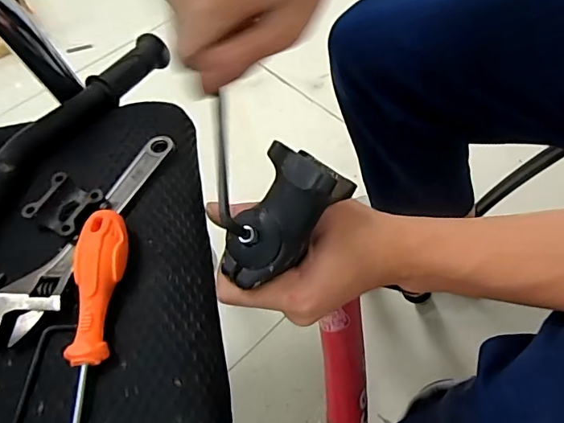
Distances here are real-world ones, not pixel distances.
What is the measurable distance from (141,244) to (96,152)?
0.10 metres

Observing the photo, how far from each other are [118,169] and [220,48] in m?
0.20

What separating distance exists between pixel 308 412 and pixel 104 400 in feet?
1.62

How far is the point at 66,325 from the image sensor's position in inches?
12.76

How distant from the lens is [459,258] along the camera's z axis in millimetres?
270

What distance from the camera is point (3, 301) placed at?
1.086 ft

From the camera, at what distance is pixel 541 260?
25.3 cm

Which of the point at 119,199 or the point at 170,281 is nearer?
the point at 170,281

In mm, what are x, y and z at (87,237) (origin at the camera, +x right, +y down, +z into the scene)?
(-130, 18, 326)

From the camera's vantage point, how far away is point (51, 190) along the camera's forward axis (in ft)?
1.20

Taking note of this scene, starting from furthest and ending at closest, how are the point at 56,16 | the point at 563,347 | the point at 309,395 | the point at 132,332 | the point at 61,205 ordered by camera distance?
1. the point at 56,16
2. the point at 309,395
3. the point at 61,205
4. the point at 132,332
5. the point at 563,347

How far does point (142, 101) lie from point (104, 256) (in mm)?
183

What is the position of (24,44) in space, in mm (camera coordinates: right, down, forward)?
(-204, -132, 399)

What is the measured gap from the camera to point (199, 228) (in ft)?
1.21

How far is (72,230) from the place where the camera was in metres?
0.35

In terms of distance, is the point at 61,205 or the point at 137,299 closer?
the point at 137,299

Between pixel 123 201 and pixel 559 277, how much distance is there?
12.10 inches

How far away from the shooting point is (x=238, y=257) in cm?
25.5

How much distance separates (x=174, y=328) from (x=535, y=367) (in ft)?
0.74

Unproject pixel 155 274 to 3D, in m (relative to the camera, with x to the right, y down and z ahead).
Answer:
(-0.089, 0.046, 0.340)

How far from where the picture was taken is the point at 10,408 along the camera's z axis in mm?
302

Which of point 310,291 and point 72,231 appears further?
point 72,231

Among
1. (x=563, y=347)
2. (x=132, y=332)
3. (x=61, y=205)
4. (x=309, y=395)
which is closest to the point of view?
(x=563, y=347)
